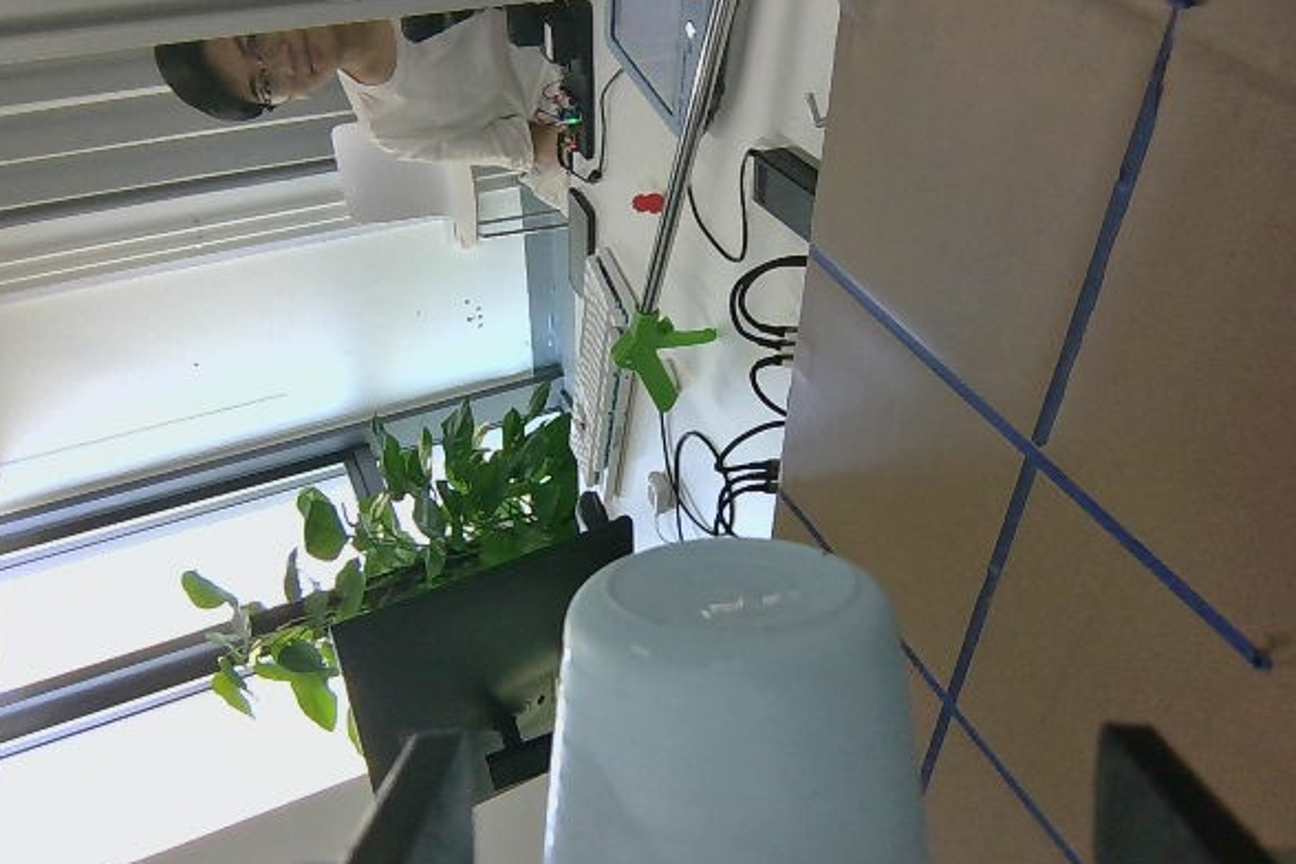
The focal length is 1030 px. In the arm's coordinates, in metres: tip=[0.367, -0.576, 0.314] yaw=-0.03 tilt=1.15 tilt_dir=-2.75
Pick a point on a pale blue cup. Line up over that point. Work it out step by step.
Pale blue cup: at (719, 735)
Going straight down, the gripper lands at: (776, 750)
Error right in the picture ≈ 0.004 m
Error up in the picture ≈ 0.012 m
Picture right, in the arm's axes = (cos(yaw), sin(yaw)) = (cos(-0.03), sin(-0.03)) = (1.000, -0.030)
Picture up, in the arm's axes = (-sin(yaw), cos(yaw)) = (0.030, 1.000)
Move = error right × picture right + error up × picture up = 0.004 × (1.000, -0.030) + 0.012 × (0.030, 1.000) = (0.004, 0.012) m
Target = tip + move = (0.367, -0.576) + (0.004, 0.012) = (0.371, -0.564) m
Length of the move = √(0.004² + 0.012²) = 0.013 m
Lined up before moving (within 0.02 m)? 0.013 < 0.02, so yes
